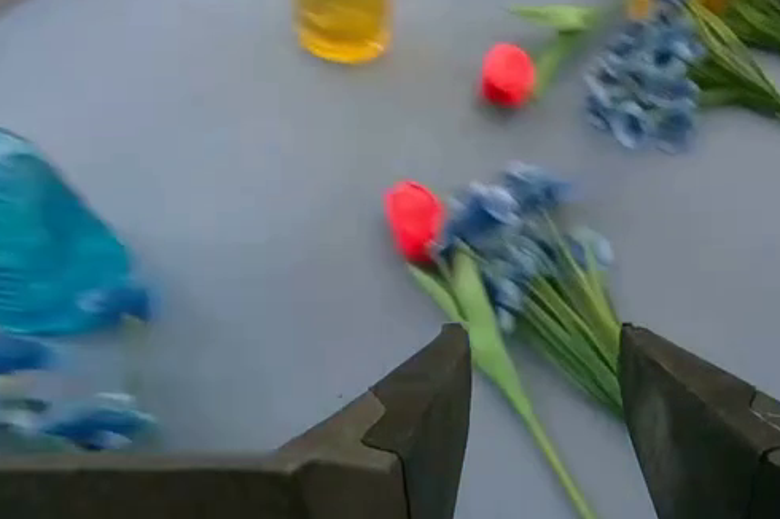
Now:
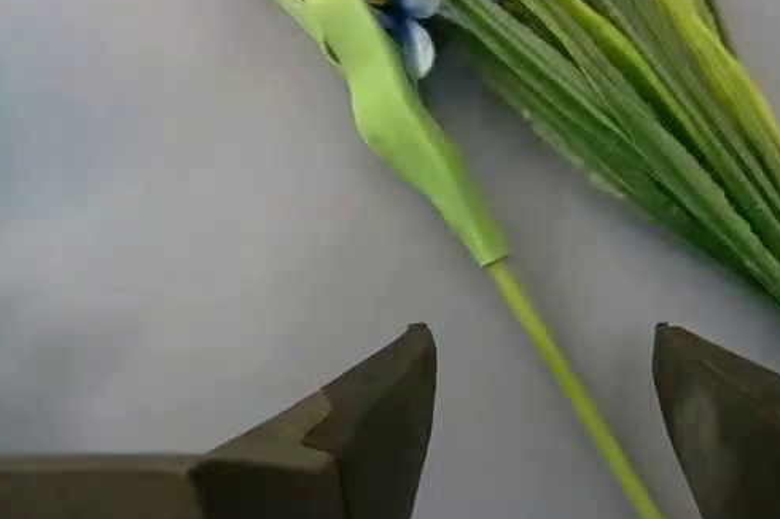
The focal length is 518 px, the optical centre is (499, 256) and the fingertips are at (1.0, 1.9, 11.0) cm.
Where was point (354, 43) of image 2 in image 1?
[480, 318]
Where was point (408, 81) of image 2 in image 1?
[500, 333]
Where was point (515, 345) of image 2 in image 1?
[530, 452]
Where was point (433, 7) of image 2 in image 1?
[510, 305]
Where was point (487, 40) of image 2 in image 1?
[534, 322]
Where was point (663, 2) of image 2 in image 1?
[592, 302]
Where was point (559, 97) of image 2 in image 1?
[559, 347]
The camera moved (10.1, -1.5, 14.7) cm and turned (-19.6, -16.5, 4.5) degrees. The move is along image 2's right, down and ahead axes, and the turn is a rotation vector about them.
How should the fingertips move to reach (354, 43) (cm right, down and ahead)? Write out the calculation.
Same point in image 1: (480, 318)
Lens distortion: small
Without the rotation = (480, 318) rotated by (19.6, 16.5, -4.5) degrees = (632, 132)
Parallax in x = 632 - 354 = 278 px
Pixels from centre = 632 - 499 = 133 px
Depth = (focal length * move right - pixels from centre * move ahead) / parallax = (518 * 10.1 - 133 * 14.7) / 278 = (5231.8 - 1955.1) / 278 = 3276.7 / 278 = 11.8 cm
Right of the camera = (x - centre x) * depth / focal length = (354 - 499) * 11.8 / 518 = -3.3 cm
Down from the camera = (y - centre y) * depth / focal length = (43 - 256) * 11.8 / 518 = -4.9 cm
From the fingertips = (right, down, depth) - fingertips = (-3.3, -4.9, 11.8) - (1.0, 1.9, 11.0) = (-4.3, -6.8, 0.8) cm
Would closing now pinch that exact spot? no
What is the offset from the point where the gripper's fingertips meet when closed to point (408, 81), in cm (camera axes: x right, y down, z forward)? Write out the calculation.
Same point in image 1: (500, 333)
Lens distortion: small
Without the rotation = (500, 333) rotated by (19.6, 16.5, -4.5) degrees = (655, 146)
Parallax in x = 655 - 408 = 247 px
Pixels from centre = 655 - 499 = 156 px
Depth = (focal length * move right - pixels from centre * move ahead) / parallax = (518 * 10.1 - 156 * 14.7) / 247 = (5231.8 - 2293.2) / 247 = 2938.6 / 247 = 11.9 cm
Right of the camera = (x - centre x) * depth / focal length = (408 - 499) * 11.9 / 518 = -2.1 cm
Down from the camera = (y - centre y) * depth / focal length = (81 - 256) * 11.9 / 518 = -4.0 cm
From the fingertips = (right, down, depth) - fingertips = (-2.1, -4.0, 11.9) - (1.0, 1.9, 11.0) = (-3.1, -5.9, 0.9) cm
Would closing now pinch that exact spot? no
